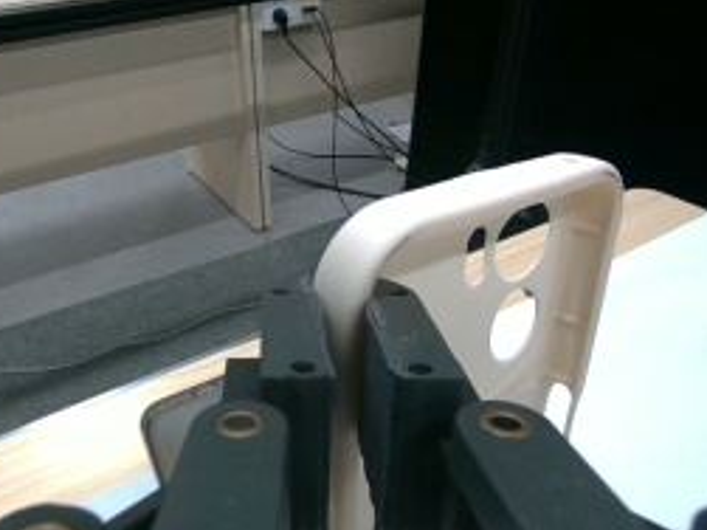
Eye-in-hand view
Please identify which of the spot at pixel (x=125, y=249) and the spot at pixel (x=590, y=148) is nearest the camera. spot at pixel (x=590, y=148)
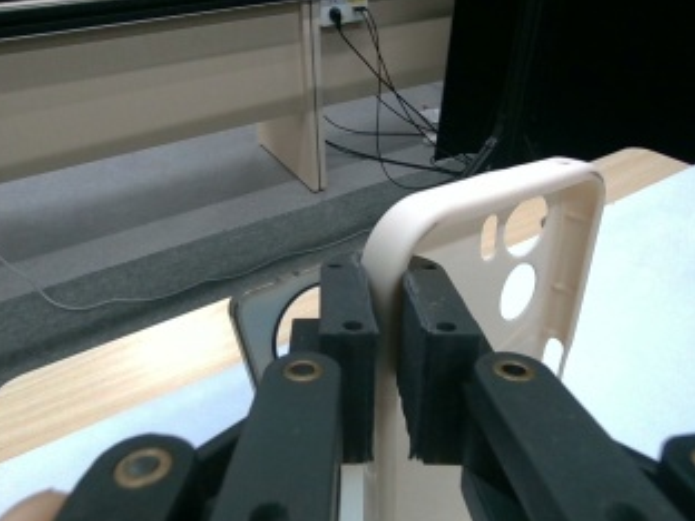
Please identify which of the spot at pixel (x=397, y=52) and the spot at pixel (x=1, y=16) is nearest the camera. spot at pixel (x=1, y=16)
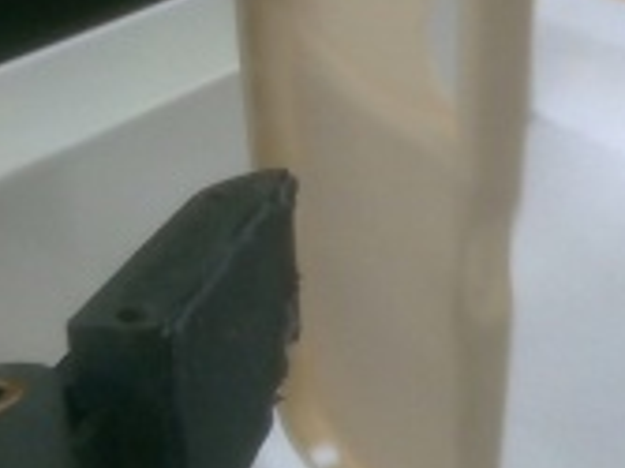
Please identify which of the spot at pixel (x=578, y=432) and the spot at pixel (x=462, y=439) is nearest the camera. spot at pixel (x=462, y=439)
